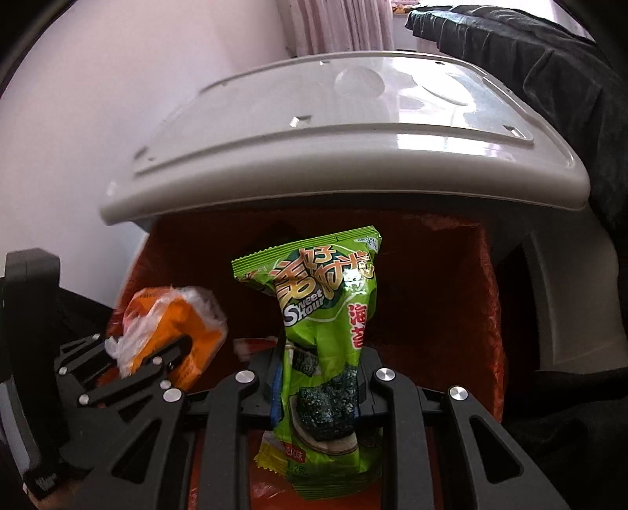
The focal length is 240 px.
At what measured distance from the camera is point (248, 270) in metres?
0.11

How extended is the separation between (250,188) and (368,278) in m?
0.13

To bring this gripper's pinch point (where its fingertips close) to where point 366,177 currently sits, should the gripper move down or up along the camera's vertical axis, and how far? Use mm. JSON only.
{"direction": "up", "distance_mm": 102}

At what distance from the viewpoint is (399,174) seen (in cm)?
15.0

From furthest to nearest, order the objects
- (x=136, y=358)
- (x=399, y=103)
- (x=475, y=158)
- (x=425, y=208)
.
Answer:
(x=399, y=103) > (x=425, y=208) > (x=475, y=158) > (x=136, y=358)

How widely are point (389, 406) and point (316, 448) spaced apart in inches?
1.34

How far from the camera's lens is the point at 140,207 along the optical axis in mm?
204

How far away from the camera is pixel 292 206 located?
20.8 cm

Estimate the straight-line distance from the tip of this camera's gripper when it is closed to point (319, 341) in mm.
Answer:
40

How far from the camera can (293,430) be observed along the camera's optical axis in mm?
79

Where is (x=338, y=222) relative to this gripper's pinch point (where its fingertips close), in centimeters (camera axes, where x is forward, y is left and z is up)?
(7.8, -1.8, 8.0)

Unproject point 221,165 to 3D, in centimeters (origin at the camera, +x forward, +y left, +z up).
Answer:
(18.0, 8.1, 9.1)

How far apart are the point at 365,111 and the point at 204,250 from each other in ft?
0.81

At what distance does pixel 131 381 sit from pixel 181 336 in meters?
0.06

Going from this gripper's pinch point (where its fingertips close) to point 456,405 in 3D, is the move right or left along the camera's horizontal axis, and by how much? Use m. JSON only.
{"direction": "right", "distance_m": 0.044}

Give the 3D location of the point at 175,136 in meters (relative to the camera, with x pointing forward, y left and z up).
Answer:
(0.276, 0.213, 0.206)

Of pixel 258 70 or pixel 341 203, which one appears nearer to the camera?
pixel 341 203

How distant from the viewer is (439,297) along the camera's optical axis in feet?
0.77

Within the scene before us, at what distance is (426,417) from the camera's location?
65 mm

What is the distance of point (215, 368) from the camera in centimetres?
36.4

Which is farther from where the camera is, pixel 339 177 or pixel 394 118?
pixel 394 118

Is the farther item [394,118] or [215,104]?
[215,104]

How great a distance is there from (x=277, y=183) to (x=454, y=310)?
0.619ft

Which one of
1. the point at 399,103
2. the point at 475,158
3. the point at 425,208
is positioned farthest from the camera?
the point at 399,103

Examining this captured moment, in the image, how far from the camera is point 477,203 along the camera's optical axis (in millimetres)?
170

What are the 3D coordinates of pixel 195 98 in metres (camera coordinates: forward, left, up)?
(0.383, 0.271, 0.388)

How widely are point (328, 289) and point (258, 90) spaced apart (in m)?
0.37
